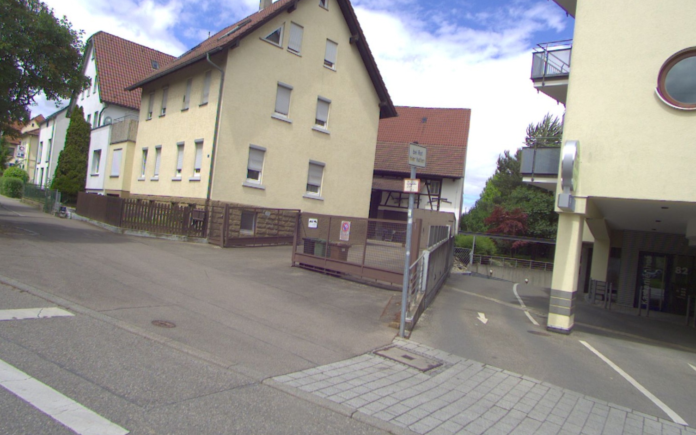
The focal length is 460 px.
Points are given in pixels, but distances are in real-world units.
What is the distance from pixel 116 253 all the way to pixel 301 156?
1058 centimetres

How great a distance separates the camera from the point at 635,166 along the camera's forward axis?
31.3 feet

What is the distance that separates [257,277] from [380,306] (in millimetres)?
3595

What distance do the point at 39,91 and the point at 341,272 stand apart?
9832 mm

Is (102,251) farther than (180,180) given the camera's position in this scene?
No

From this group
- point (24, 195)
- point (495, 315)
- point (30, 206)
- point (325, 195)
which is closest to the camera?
point (495, 315)

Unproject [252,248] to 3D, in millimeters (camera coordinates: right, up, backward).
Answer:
(-3832, -1214, -18055)

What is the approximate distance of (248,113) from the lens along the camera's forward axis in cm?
1913

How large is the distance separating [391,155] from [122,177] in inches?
892

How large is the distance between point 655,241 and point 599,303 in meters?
3.26

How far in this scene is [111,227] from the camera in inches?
709

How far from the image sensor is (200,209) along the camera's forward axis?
18168 mm

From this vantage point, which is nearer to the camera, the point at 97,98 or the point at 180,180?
the point at 180,180

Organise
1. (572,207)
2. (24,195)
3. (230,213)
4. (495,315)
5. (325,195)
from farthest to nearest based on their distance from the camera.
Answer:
1. (24,195)
2. (325,195)
3. (230,213)
4. (495,315)
5. (572,207)

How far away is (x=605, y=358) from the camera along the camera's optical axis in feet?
26.1

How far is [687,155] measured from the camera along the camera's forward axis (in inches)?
359

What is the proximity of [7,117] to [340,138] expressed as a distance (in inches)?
542

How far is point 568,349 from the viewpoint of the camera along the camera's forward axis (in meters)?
8.28

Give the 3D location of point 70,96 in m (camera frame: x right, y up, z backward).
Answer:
(-7.67, 3.21, -12.41)

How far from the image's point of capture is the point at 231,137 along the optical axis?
1859cm

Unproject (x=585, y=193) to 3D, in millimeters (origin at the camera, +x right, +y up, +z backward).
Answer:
(5101, 481, -9985)

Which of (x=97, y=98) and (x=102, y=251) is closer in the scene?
(x=102, y=251)

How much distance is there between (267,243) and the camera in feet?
63.9
